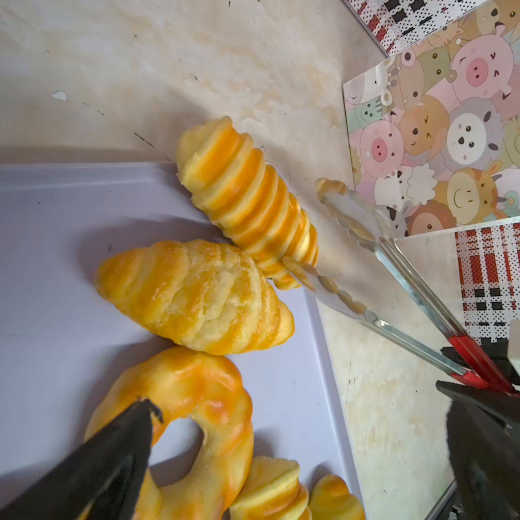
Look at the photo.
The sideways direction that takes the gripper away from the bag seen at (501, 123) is left.
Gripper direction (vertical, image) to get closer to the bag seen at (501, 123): up.
